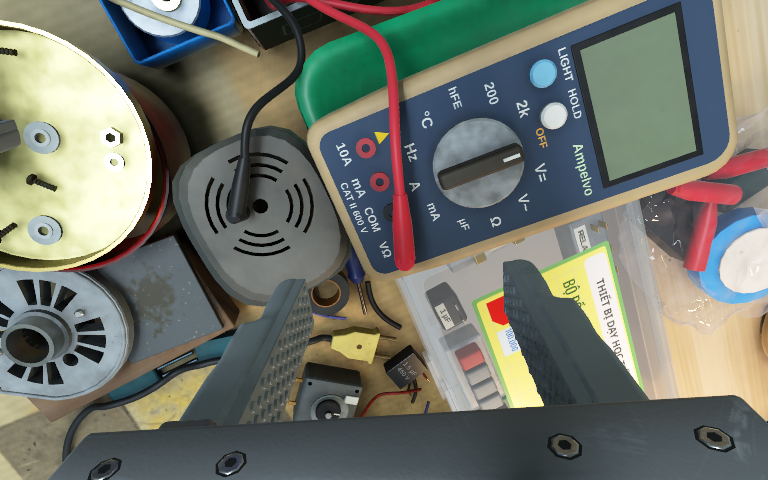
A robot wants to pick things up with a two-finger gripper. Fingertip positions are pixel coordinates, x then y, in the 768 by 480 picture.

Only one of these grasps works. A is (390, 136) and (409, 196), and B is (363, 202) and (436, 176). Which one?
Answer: B

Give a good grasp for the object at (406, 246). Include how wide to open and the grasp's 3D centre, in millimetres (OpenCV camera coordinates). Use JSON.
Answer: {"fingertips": [[369, 168], [432, 165]], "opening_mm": 28, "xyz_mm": [7, -32, 194]}

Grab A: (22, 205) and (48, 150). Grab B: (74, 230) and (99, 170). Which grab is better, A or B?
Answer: A

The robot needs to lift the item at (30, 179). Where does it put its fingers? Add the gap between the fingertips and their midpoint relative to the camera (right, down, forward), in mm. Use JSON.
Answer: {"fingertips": [[39, 203], [54, 163]], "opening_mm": 27, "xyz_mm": [-202, -34, 264]}

